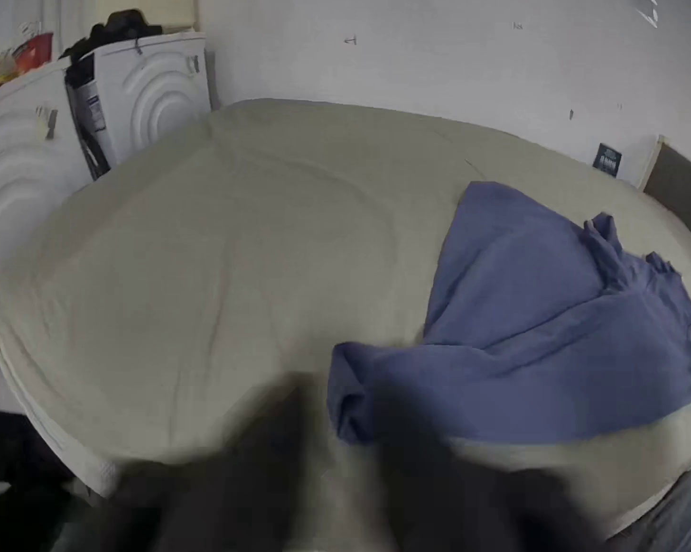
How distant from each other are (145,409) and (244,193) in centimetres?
30.2

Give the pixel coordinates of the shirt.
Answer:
(528, 343)

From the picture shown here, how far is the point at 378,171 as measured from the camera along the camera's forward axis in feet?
1.39

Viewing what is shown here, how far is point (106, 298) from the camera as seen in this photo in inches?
8.28

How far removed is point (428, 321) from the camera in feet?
0.74

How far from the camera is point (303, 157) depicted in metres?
0.46

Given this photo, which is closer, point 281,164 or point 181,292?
point 181,292

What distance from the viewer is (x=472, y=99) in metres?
0.84

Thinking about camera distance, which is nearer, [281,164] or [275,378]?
[275,378]

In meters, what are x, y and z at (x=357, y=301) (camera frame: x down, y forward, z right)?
(0.023, 0.240, 0.011)

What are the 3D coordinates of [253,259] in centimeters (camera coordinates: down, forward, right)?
(-1.7, 27.0, -9.6)

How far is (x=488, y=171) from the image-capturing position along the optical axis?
1.580ft

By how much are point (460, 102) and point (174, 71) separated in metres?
1.09

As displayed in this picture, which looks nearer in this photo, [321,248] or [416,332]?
[416,332]

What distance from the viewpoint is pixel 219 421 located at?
6.20 inches

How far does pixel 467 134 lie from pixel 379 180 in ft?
1.76

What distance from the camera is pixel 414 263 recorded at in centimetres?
27.6

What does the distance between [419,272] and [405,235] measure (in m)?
0.06
